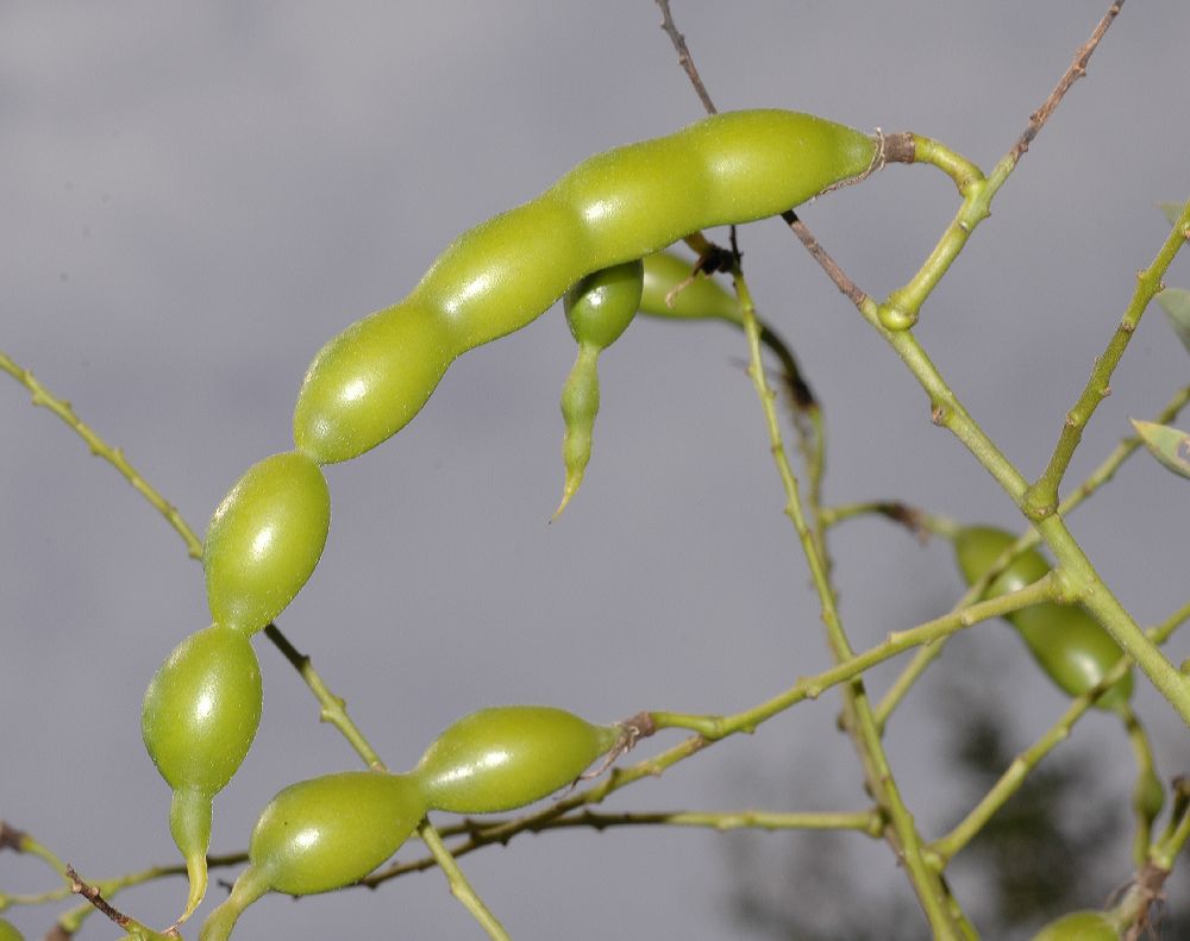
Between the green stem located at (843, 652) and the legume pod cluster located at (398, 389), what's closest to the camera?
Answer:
The closer one is the legume pod cluster.
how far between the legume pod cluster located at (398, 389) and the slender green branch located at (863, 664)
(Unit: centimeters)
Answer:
Somewhere around 3.8 centimeters.
